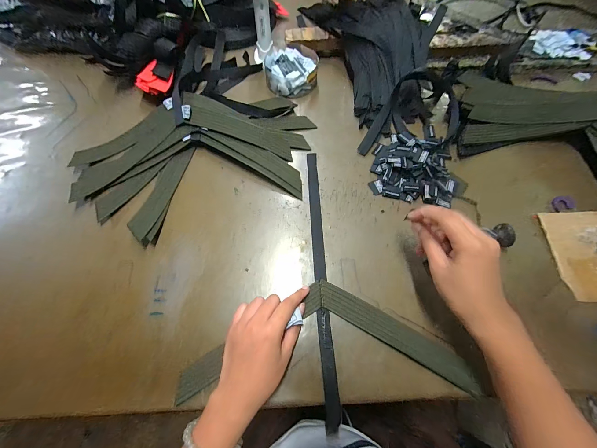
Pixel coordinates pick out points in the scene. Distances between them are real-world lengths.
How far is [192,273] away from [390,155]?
35.5cm

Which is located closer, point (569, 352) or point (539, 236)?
point (569, 352)

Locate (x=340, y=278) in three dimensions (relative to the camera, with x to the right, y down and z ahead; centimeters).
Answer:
(5.8, 7.5, 34.6)

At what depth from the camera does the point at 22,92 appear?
1.648ft

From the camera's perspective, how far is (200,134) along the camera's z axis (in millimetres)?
411

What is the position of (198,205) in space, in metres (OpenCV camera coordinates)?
(-0.154, -0.028, 0.391)

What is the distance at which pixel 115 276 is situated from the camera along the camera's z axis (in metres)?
0.347

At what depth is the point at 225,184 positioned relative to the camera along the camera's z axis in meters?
0.406

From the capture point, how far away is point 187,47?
489 mm

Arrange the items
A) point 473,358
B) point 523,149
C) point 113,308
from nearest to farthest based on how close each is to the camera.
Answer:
point 473,358 → point 113,308 → point 523,149

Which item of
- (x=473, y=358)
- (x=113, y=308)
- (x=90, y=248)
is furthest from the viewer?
(x=90, y=248)

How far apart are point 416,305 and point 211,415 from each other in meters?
0.269

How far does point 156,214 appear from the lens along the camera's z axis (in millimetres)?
373

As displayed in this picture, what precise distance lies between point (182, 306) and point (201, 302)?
0.079 ft

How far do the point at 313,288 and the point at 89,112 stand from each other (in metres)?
0.513

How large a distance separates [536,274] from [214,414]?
458 millimetres

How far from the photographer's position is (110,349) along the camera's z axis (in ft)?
1.035

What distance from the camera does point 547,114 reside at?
44.0 centimetres

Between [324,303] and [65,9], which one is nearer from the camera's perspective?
[324,303]

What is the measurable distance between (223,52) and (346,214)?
41.2 centimetres

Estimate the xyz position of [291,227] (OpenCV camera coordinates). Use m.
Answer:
(-0.010, 0.005, 0.376)

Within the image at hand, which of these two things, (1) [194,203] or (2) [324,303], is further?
(1) [194,203]

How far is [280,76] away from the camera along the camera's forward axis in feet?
1.537
